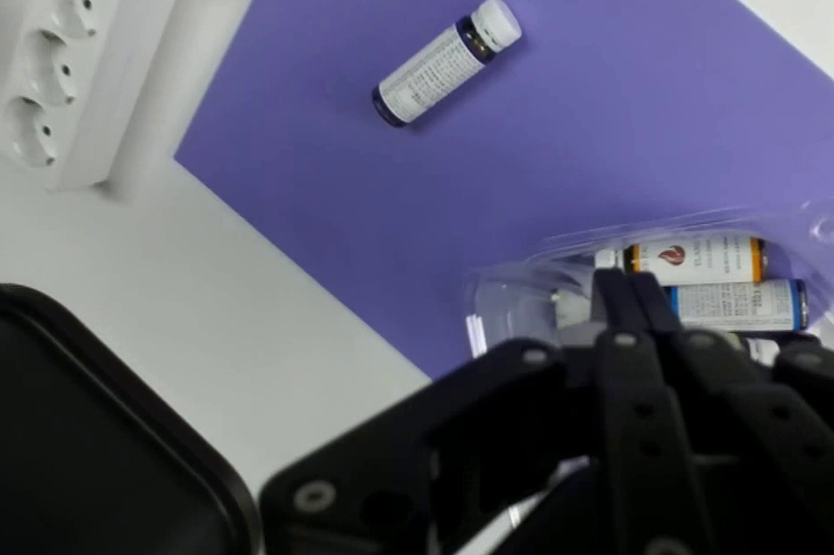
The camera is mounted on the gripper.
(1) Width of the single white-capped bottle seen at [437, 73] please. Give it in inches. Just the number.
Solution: 0.9
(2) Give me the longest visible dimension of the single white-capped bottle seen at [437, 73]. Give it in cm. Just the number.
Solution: 8.1
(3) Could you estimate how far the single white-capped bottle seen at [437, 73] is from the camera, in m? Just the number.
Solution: 0.310
